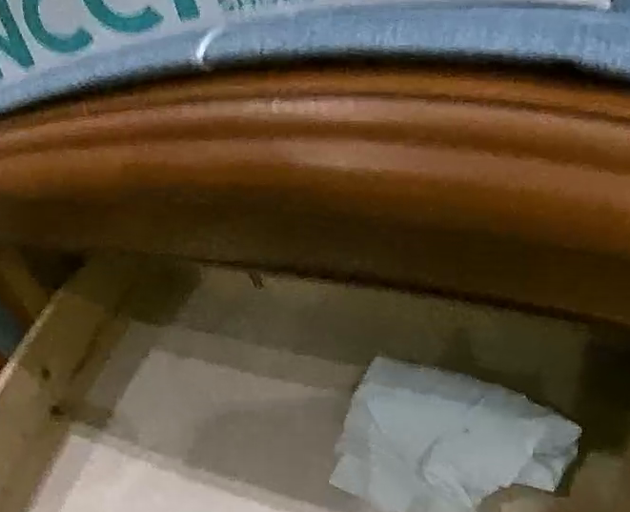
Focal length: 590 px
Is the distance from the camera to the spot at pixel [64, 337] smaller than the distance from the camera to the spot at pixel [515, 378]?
No.
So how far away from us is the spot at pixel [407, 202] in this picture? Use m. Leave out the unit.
0.122
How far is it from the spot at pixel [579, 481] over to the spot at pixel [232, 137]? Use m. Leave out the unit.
0.231
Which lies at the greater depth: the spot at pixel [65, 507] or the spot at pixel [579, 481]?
spot at pixel [65, 507]
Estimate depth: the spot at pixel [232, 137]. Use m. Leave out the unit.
0.139
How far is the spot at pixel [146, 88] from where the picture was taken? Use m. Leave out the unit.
0.155
